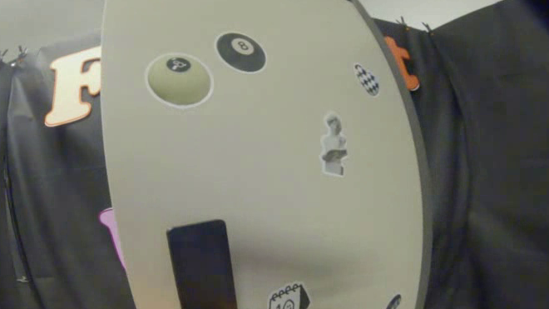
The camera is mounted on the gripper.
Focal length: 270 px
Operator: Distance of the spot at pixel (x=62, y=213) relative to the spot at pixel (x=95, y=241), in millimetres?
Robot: 147 millimetres
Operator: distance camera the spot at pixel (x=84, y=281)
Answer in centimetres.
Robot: 58.6 centimetres
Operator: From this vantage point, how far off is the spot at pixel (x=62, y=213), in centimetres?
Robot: 61.4 centimetres
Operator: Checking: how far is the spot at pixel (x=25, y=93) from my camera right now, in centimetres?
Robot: 63.9 centimetres
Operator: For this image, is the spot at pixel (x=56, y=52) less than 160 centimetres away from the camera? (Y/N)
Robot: Y
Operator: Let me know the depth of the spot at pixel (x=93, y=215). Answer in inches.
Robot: 25.4 inches
